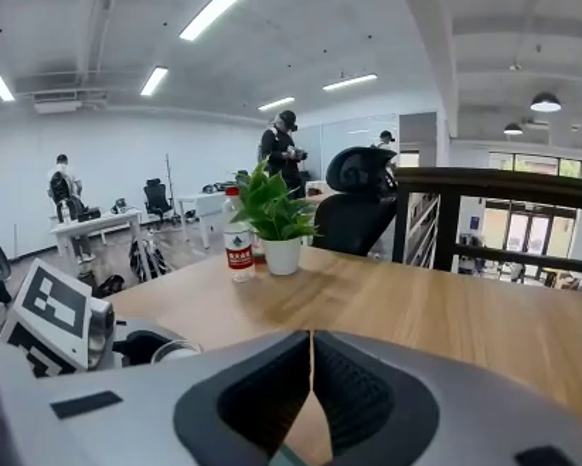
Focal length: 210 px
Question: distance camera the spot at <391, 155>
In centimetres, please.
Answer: 73.0 centimetres

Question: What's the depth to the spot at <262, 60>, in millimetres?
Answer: 4081 millimetres

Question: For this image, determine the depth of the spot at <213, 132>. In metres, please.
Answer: 5.723 metres

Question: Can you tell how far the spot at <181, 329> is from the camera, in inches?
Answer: 13.7 inches

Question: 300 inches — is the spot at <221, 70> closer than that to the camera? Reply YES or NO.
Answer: YES

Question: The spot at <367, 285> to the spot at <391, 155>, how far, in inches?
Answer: 21.2 inches

